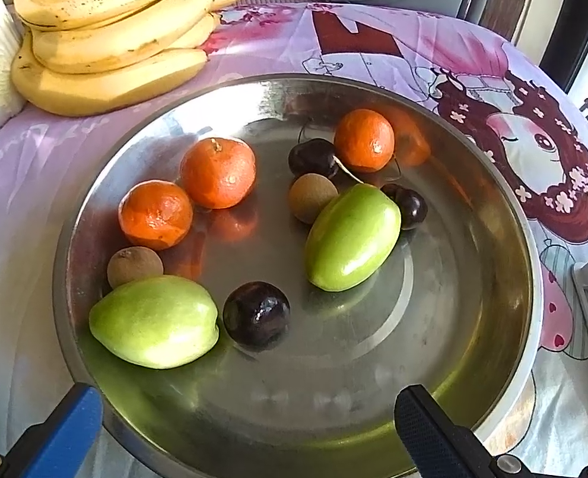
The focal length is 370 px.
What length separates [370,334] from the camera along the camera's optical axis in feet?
0.538

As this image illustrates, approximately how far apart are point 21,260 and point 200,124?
13.9 centimetres

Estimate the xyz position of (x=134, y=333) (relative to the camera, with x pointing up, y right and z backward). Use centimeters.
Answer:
(-3.6, -6.1, -12.7)

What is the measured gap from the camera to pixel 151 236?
6.43 inches

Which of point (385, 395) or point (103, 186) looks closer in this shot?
point (385, 395)

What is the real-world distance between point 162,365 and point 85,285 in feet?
0.181

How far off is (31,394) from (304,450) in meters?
0.133

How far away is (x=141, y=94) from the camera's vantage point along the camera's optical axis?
255 millimetres

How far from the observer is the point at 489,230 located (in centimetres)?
18.0

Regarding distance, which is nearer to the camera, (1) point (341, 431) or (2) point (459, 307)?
(1) point (341, 431)

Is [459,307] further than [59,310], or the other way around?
[459,307]

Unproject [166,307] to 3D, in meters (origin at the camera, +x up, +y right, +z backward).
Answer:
(-0.026, -0.049, -0.133)

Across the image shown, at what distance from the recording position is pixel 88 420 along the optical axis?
0.080m

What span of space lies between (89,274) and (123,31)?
0.193 m

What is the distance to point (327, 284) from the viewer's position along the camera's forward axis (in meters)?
0.155

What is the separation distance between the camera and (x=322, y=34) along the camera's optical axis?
1.060 ft

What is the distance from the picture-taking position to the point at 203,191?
178mm
